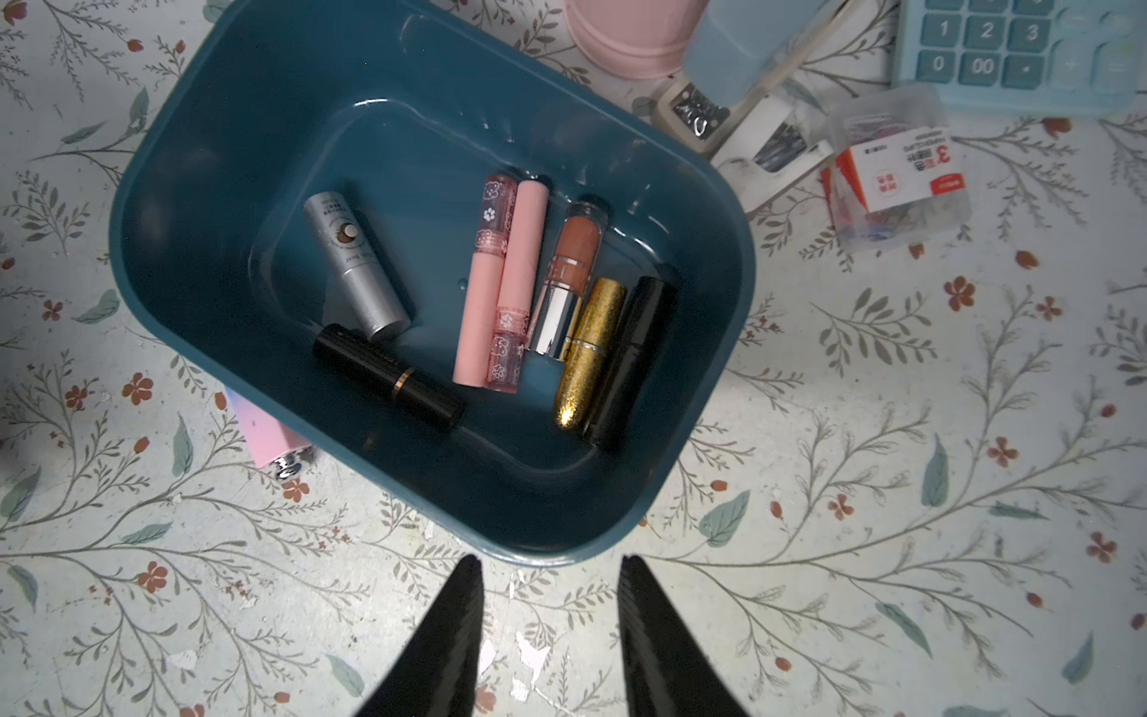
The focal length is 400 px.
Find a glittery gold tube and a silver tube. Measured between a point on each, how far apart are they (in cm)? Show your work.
Glittery gold tube: pixel (589, 354), depth ~ 20.1 cm
Silver tube: pixel (354, 267), depth ~ 20.2 cm
Difference in the image plane ~ 12.5 cm
Depth difference = 20.2 - 20.1 = 0.1 cm
Straight-line distance = sqrt(difference in the image plane**2 + depth difference**2) = sqrt(12.5**2 + 0.1**2) = 12.5 cm
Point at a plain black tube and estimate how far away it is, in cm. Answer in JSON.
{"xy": [631, 360], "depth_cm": 19.9}
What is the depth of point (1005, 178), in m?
0.221
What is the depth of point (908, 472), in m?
0.212
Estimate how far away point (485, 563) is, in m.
0.215
